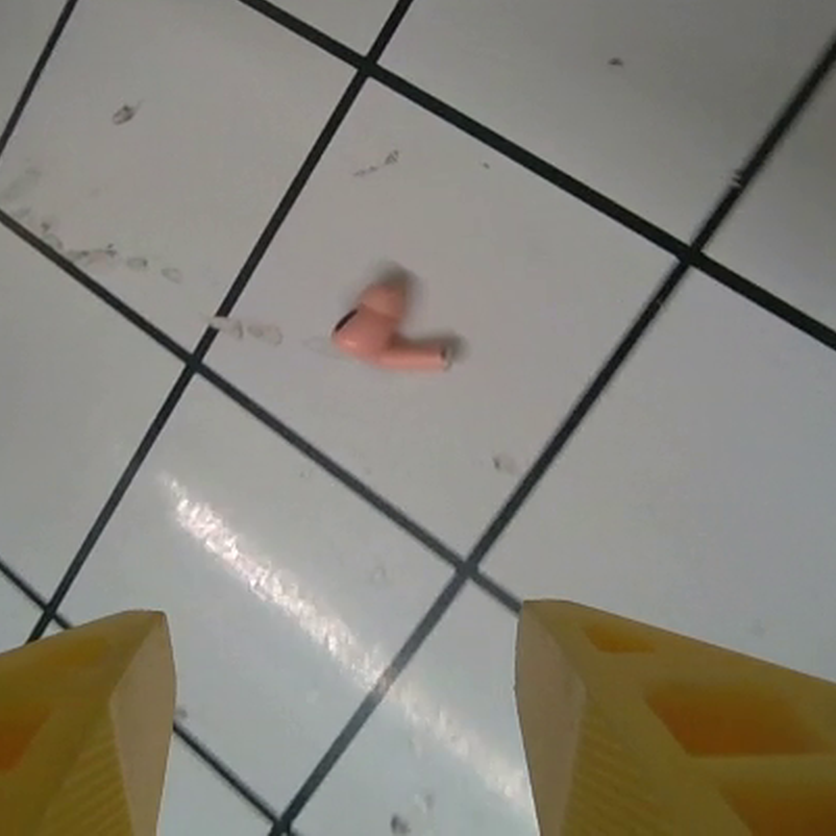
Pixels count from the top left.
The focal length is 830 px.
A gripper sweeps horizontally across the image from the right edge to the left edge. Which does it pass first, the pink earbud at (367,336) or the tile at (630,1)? The tile
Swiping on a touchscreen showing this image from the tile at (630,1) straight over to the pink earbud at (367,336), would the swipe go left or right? Left
